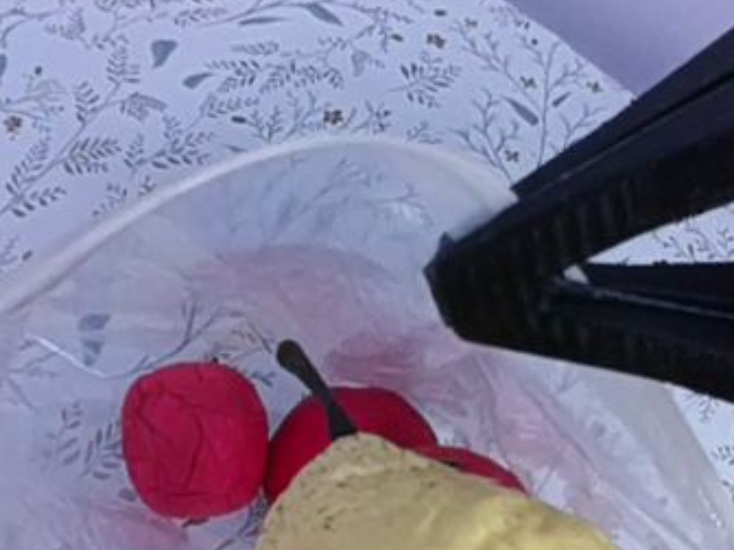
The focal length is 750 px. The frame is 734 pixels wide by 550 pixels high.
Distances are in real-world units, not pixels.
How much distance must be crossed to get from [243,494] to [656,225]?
0.785 feet

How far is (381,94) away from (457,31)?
0.362 feet

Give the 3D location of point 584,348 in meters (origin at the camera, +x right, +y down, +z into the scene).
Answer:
(0.033, 0.011, 0.109)

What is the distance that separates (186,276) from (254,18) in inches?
9.35

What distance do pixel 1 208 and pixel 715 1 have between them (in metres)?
0.548

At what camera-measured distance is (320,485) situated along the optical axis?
111 mm

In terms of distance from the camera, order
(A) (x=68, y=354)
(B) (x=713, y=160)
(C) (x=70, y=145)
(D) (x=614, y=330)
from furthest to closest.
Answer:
(C) (x=70, y=145), (A) (x=68, y=354), (D) (x=614, y=330), (B) (x=713, y=160)

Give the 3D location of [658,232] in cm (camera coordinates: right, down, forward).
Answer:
(20.7, -3.3, 50.5)

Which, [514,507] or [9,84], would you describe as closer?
[514,507]

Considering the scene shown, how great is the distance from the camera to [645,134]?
9.6cm

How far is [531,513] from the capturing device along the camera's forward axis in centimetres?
8.8

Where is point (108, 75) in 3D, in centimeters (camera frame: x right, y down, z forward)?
(-17.9, -13.9, 48.4)

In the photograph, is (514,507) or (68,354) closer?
(514,507)

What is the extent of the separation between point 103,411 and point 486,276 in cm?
30.2

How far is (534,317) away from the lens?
110mm

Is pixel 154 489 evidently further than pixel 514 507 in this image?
Yes

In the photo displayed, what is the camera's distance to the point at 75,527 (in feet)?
1.070

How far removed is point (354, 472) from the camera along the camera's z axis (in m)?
0.111

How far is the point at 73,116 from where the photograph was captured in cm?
45.9

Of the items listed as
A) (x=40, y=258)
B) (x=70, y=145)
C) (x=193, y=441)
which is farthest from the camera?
(x=70, y=145)

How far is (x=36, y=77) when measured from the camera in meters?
0.471

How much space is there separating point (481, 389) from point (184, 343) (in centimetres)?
15.7

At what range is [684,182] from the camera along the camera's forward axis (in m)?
0.090
